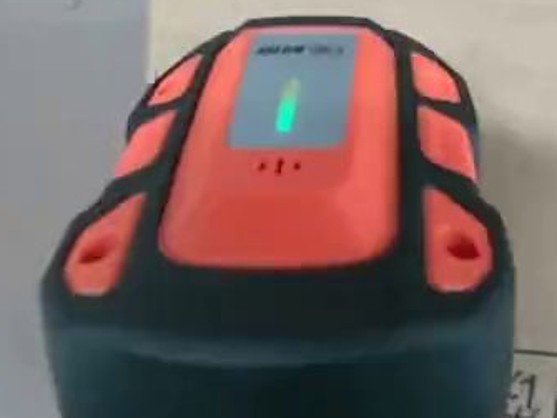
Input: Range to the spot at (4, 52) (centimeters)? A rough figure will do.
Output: Approx. 44 cm
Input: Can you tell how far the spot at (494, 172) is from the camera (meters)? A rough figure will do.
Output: Approx. 0.17 m
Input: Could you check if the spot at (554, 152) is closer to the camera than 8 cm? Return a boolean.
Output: False
